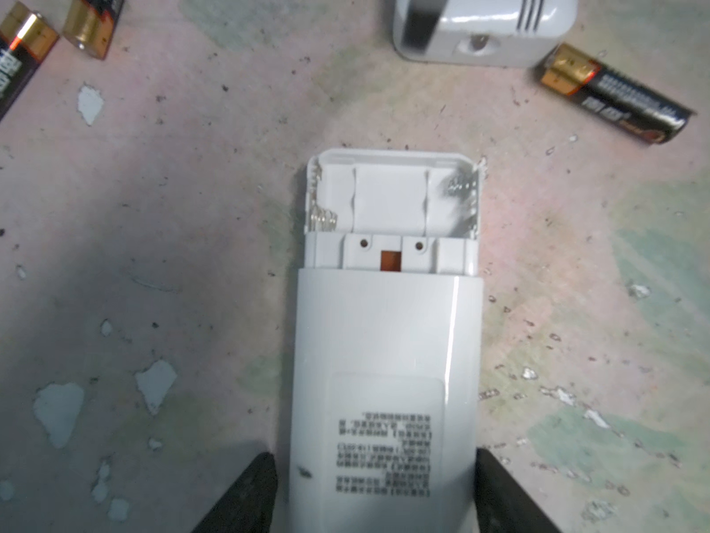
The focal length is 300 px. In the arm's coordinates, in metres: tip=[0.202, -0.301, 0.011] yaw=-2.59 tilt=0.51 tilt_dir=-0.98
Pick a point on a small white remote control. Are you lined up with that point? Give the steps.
Small white remote control: pixel (384, 345)
Spot straight below the gripper: (367, 464)
Offset right in the picture ≈ 0.005 m
Offset up in the picture ≈ 0.035 m
Picture right, in the arm's axes = (cos(yaw), sin(yaw)) = (cos(-2.59), sin(-2.59)) = (-0.852, -0.524)
Picture up, in the arm's axes = (-sin(yaw), cos(yaw)) = (0.524, -0.852)
Move = offset right × picture right + offset up × picture up = 0.005 × (-0.852, -0.524) + 0.035 × (0.524, -0.852) = (0.014, -0.032) m
New position = tip + move = (0.202, -0.301) + (0.014, -0.032) = (0.216, -0.333) m
Distance to move = √(0.014² + (-0.032)²) = 0.035 m
Lined up (within 0.02 m)? 0.035 ≥ 0.02, so no
